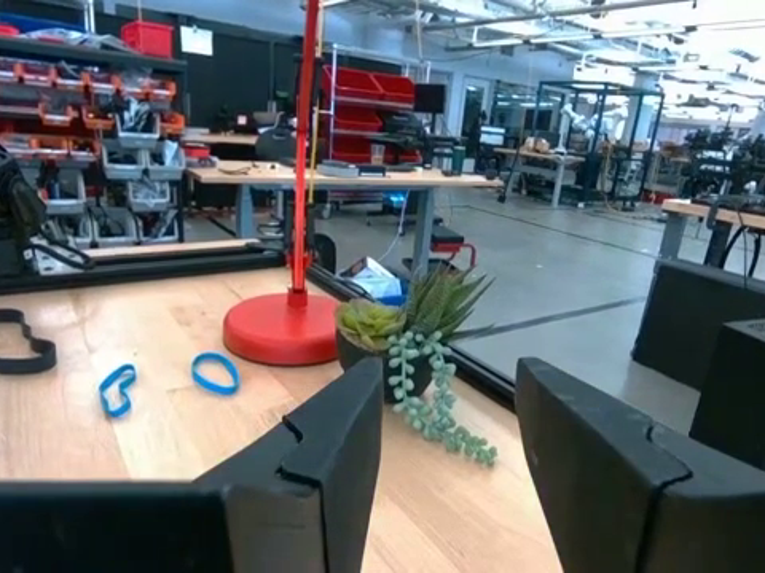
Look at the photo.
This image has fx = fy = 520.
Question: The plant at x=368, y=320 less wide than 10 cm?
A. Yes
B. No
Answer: A

